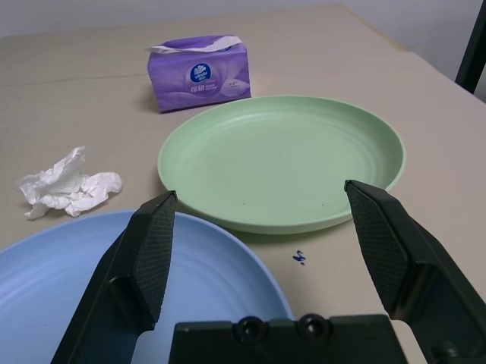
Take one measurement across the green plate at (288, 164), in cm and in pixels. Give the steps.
True size ≈ 18.1 cm
Edges: (157, 164), (405, 164)
Size in pixels = 405 - 157 = 248 px
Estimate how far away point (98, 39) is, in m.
0.70
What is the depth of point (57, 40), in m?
0.72
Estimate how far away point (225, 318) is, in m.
0.15
